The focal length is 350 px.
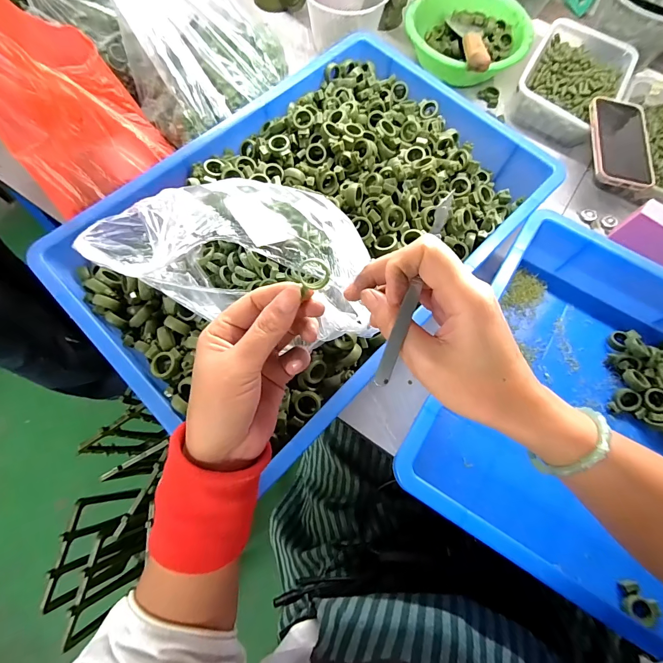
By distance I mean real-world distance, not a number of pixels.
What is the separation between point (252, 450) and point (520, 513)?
0.316 metres

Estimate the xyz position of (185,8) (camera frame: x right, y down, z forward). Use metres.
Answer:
(-0.192, -0.426, 0.461)

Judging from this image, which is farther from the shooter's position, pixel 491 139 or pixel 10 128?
pixel 491 139

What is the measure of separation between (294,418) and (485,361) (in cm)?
22.2

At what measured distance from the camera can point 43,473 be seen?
111.5cm

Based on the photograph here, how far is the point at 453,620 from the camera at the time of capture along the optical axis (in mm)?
317

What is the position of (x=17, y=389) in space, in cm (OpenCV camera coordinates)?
(-95.5, 17.6, 106.1)

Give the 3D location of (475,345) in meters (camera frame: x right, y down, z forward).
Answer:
(0.081, 0.008, 0.196)

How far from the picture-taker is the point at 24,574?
1.095 meters

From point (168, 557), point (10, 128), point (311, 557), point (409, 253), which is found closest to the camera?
point (409, 253)

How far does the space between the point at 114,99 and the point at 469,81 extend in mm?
557

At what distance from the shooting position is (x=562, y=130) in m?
0.548

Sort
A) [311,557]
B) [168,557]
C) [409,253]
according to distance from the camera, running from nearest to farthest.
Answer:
1. [409,253]
2. [168,557]
3. [311,557]

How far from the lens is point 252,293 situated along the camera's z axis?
9.86 inches

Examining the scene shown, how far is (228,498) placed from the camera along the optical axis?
23.7cm

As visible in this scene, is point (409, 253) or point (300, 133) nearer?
point (409, 253)

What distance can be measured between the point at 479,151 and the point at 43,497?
1.520 metres

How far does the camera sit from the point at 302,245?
335 mm

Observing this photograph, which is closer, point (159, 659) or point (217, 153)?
point (159, 659)

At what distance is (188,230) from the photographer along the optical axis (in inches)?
11.37

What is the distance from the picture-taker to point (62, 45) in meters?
0.418

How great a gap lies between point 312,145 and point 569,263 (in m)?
0.366

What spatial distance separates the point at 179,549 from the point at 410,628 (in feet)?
0.672
